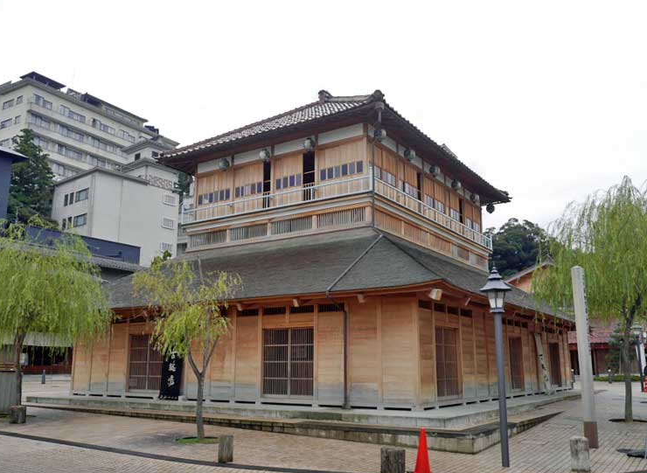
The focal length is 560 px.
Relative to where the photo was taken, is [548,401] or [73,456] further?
[548,401]

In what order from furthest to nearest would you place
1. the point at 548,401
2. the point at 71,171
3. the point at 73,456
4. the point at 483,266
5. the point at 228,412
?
the point at 71,171, the point at 483,266, the point at 548,401, the point at 228,412, the point at 73,456

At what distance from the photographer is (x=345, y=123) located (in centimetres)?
1980

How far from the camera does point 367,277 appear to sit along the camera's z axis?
1490 centimetres

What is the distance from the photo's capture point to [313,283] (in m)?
15.6

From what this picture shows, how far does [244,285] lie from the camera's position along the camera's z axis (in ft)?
56.2

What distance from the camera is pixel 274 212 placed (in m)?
21.0

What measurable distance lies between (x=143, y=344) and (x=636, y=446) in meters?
14.8

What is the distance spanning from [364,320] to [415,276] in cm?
217

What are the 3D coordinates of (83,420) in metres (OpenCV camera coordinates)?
(-6.99, 5.37, 16.25)

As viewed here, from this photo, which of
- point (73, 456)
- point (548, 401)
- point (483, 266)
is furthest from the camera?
point (483, 266)

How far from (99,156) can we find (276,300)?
2474 inches

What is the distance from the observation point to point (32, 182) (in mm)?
55854

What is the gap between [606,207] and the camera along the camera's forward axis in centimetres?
1464

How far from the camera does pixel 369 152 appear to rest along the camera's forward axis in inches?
767

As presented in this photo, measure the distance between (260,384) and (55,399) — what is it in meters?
8.61

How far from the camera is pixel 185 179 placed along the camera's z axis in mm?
57204

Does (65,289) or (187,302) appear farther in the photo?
(65,289)

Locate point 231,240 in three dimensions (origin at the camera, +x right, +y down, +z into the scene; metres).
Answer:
(-3.64, 0.17, 22.07)

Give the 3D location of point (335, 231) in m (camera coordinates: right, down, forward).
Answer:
(0.41, -0.18, 19.43)

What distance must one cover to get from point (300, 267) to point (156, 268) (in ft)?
17.1

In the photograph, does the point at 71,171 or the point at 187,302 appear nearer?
the point at 187,302

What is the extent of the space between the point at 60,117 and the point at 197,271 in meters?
56.3
